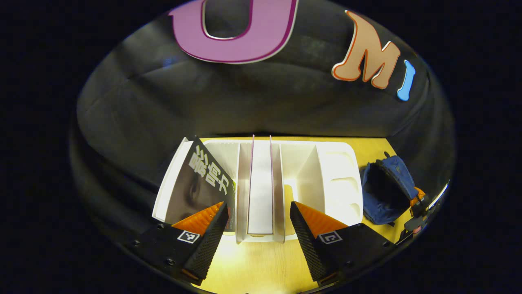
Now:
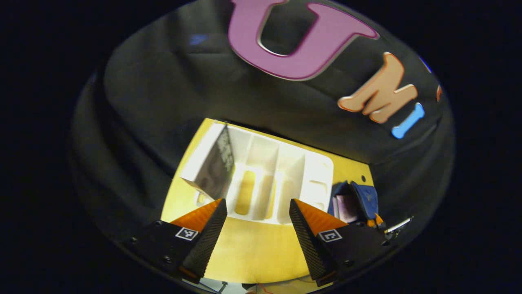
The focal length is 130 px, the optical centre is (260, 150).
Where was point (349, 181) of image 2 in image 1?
[373, 161]
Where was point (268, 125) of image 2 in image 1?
[263, 128]
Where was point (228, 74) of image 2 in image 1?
[194, 79]
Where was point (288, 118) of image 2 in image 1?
[282, 111]
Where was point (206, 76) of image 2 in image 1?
[173, 90]
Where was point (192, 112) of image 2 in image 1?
[175, 135]
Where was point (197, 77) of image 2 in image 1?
[165, 94]
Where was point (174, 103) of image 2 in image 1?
[153, 129]
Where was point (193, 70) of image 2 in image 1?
[158, 88]
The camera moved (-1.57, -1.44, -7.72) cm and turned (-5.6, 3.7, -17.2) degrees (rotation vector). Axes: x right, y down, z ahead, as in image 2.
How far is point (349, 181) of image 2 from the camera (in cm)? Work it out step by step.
Match in image 1: (373, 161)
Lens distortion: too large to triangulate
Estimated depth ≈ 62.3 cm
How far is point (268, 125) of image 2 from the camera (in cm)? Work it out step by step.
Match in image 1: (263, 128)
Lens distortion: small
Without the rotation = (263, 128) rotated by (5.6, -3.7, 17.2) degrees = (263, 116)
Disparity in y = 116 - 125 = -9 px, too small to triangulate
Estimated depth ≈ 47.7 cm
